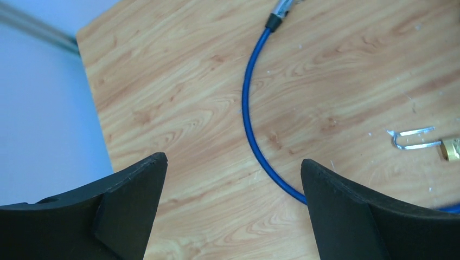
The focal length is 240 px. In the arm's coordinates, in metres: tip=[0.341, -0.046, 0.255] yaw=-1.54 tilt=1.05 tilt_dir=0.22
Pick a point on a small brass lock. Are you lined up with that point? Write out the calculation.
Small brass lock: at (449, 143)
Going straight down, the gripper lands at: (282, 164)
Gap right in the image: about 0.221 m
Gap up in the image: about 0.031 m
Image right, in the arm's axes = (cos(yaw), sin(yaw)) = (cos(-1.54), sin(-1.54)) = (0.031, -1.000)
Image up, in the arm's axes = (-sin(yaw), cos(yaw)) = (1.000, 0.031)
Move = gap right * image right + gap up * image up = 0.221 * (0.031, -1.000) + 0.031 * (1.000, 0.031) = (0.038, -0.220) m
Target = tip + move = (0.341, -0.046) + (0.038, -0.220) = (0.379, -0.266) m
Distance to move = sqrt(0.038^2 + (-0.220)^2) = 0.223 m
Lined up (within 0.02 m)? 0.223 >= 0.02, so no
